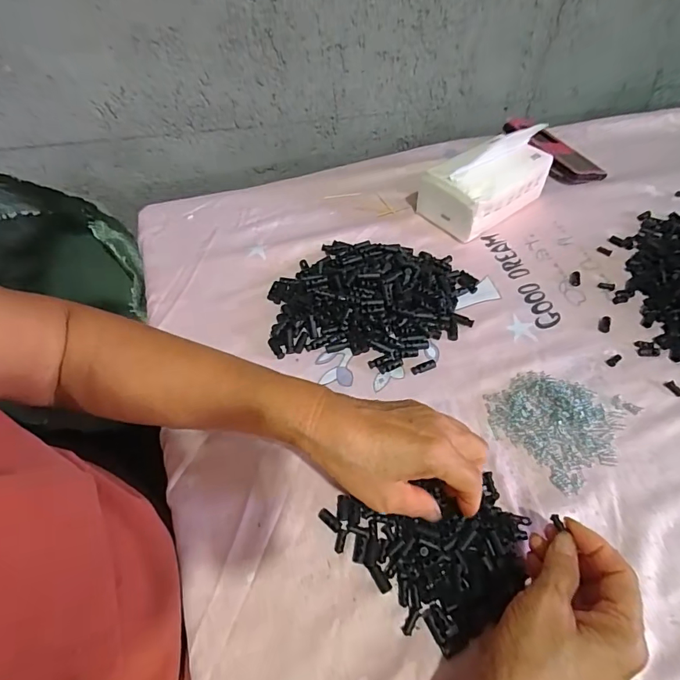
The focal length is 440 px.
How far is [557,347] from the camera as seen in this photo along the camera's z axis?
1.525ft

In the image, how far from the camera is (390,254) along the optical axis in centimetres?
51.8

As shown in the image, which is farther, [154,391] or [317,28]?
[317,28]

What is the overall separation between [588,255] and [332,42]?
556 mm

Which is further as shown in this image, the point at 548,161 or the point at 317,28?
the point at 317,28

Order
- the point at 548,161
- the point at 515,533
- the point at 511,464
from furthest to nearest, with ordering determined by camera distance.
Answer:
the point at 548,161 > the point at 511,464 > the point at 515,533

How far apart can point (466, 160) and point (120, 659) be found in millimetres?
559

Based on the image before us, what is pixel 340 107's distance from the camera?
2.768 ft

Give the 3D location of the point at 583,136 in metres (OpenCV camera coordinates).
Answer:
(0.399, -0.333, 0.722)

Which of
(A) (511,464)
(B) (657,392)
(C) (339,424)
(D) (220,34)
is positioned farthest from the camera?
(D) (220,34)

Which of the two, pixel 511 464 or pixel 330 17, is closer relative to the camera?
pixel 511 464

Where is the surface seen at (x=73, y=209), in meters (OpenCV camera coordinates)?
(-0.351, -0.172, 0.579)

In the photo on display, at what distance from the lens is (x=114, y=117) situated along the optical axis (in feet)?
2.456

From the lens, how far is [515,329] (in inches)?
18.77

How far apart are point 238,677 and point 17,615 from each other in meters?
0.151

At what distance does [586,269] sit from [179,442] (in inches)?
19.55

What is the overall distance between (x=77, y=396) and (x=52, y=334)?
5.9cm

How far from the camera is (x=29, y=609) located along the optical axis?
0.705 feet

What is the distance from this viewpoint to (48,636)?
0.722ft

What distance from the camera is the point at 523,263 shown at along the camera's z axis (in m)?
0.541

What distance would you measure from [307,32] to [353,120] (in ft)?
0.582

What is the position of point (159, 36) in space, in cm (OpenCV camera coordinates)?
(-27.8, -46.7, 67.8)

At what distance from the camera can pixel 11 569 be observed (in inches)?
8.33
